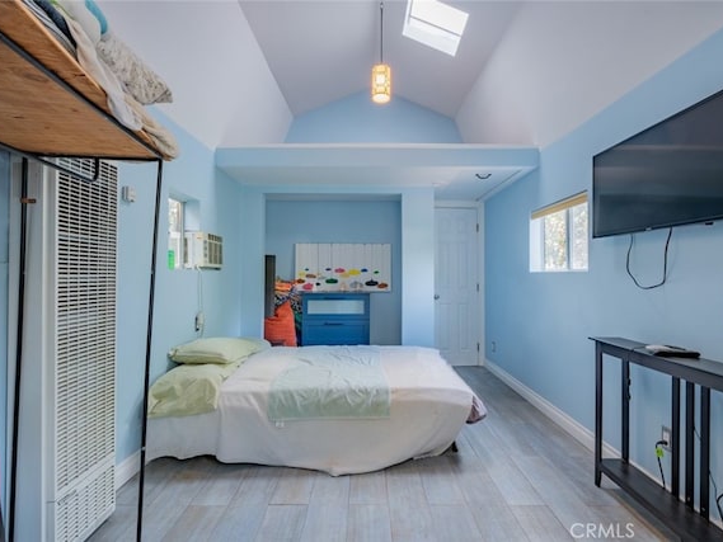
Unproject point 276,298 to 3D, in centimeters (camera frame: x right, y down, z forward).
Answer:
(-105, 35, 504)

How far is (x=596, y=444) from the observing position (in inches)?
86.3

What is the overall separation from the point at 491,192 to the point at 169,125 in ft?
11.0

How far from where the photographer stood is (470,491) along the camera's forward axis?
85.6 inches

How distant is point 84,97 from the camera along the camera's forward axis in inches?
42.5

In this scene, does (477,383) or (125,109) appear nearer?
(125,109)

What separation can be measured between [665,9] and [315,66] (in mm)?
3180

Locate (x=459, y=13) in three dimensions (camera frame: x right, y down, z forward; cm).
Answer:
(80, -211, 329)

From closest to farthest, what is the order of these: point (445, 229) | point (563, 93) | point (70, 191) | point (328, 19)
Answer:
point (70, 191) < point (563, 93) < point (328, 19) < point (445, 229)

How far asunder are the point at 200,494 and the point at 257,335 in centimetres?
236

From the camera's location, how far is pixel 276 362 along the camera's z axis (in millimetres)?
3026

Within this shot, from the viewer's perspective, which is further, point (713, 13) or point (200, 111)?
point (200, 111)

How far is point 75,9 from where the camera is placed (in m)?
1.03

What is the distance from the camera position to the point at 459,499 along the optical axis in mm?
2103

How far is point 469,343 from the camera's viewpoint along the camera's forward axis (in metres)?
5.23

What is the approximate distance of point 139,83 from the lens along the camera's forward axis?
4.51ft

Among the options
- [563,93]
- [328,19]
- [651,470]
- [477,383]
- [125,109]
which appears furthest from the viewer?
[477,383]

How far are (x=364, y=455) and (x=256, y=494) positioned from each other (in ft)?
2.08

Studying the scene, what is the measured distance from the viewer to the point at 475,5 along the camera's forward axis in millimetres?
3055

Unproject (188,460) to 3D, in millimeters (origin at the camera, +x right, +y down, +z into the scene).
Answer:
(-1079, 1184, 2553)

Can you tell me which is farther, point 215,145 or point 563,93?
point 215,145

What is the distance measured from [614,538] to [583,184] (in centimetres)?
209

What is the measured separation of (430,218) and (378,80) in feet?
6.09
